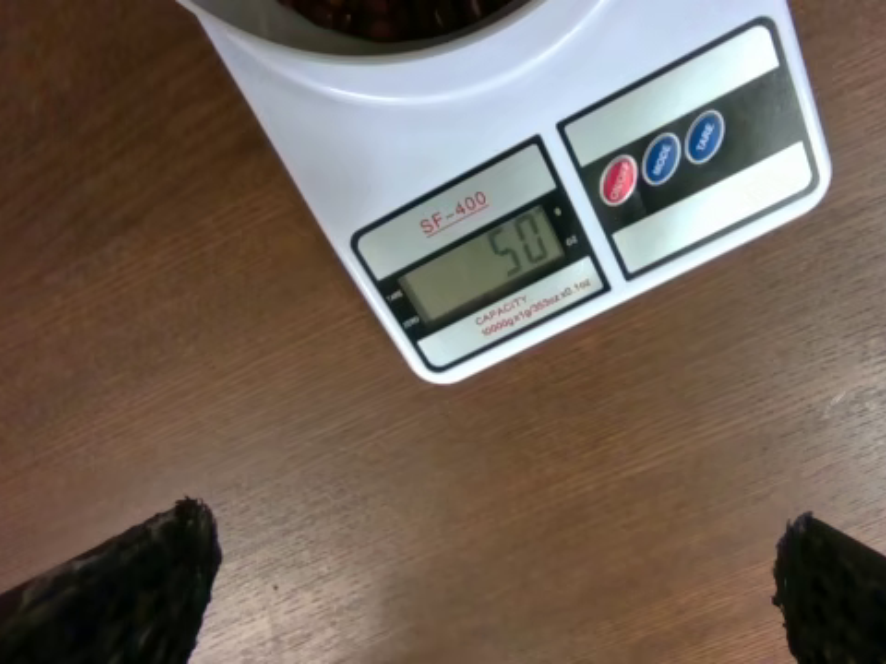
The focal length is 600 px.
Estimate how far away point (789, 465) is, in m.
0.234
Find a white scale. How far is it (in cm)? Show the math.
Location: (538, 159)
Edges: (301, 191), (824, 191)
Size in the image = 824 - 301 = 523 px
Actual size ≈ 16.5 cm
Depth = focal length × actual size / size in the image = 600 × 16.5 / 523 = 18.9 cm
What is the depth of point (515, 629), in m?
0.257
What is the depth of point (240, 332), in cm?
22.3
